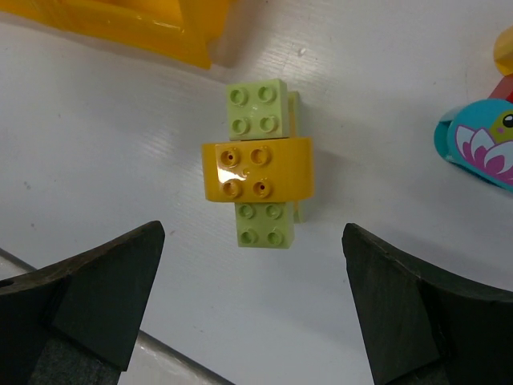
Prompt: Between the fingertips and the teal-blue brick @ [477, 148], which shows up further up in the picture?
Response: The teal-blue brick @ [477, 148] is further up in the picture.

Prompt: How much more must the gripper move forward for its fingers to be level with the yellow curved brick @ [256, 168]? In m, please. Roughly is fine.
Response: Estimated 0.03 metres.

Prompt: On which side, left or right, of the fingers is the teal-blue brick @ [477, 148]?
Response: From what I can see, right.

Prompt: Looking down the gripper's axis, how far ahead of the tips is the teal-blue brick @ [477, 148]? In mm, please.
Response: Approx. 45 millimetres.

